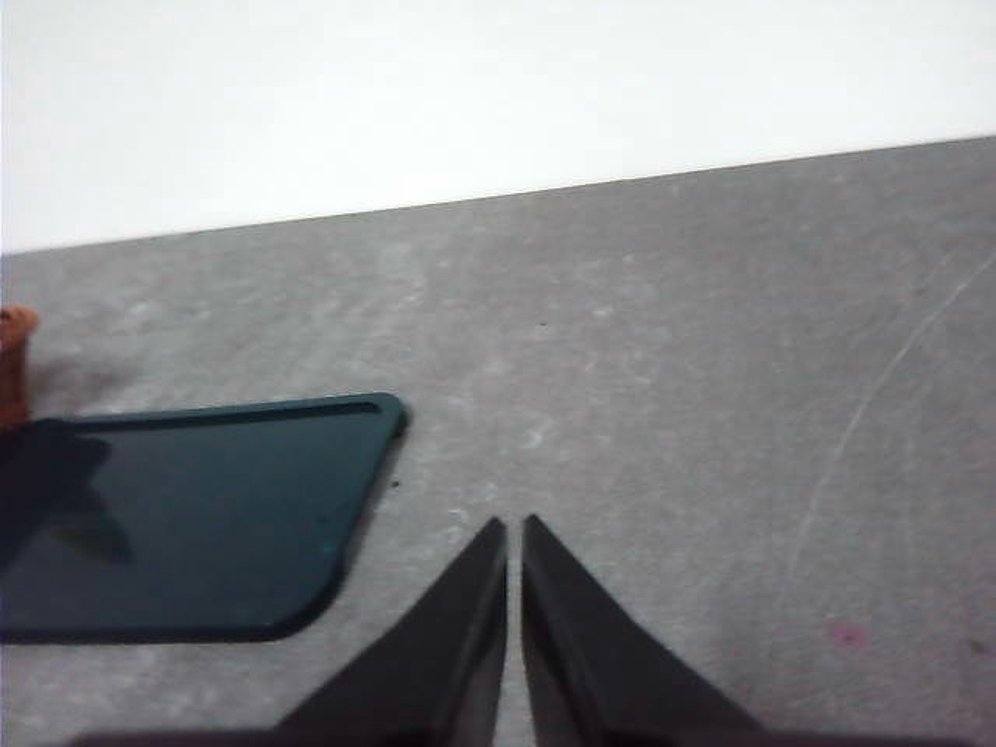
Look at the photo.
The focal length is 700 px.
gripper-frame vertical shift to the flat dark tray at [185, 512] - Down 11.9 centimeters
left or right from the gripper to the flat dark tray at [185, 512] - Left
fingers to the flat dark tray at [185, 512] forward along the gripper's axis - 19.5 centimeters
